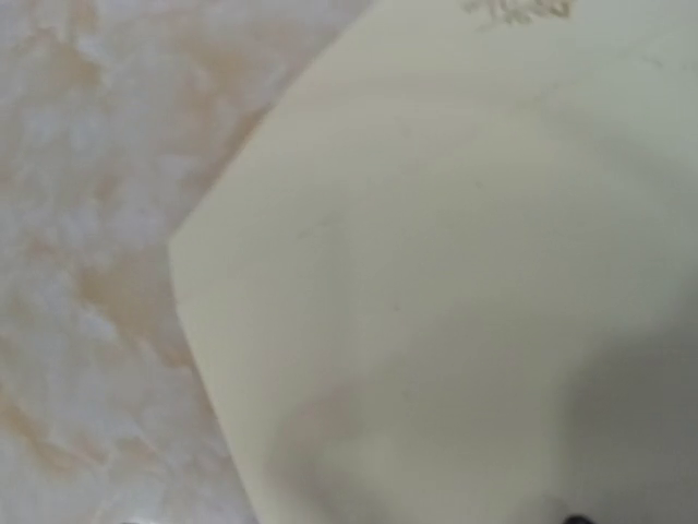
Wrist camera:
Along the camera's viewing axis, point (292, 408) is 4.8 in out.
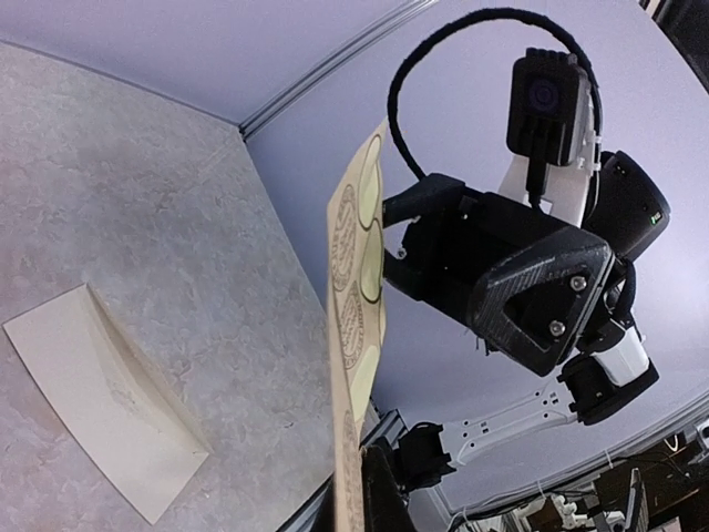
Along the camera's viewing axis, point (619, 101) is 23.4 in out.
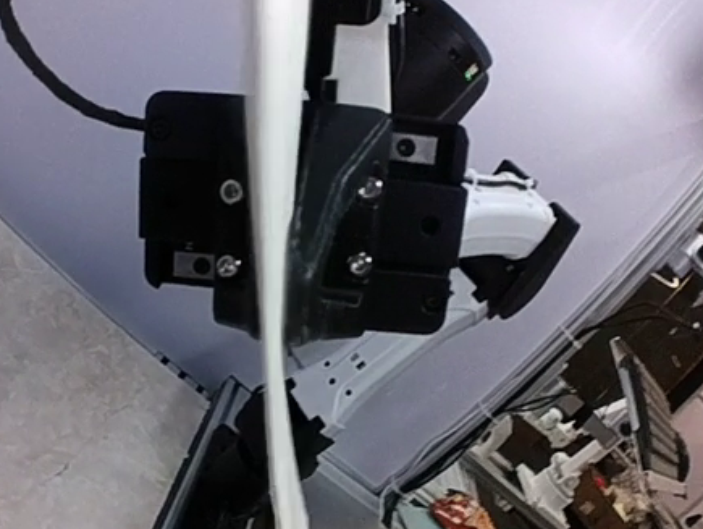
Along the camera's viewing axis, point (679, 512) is 126.0 in out.
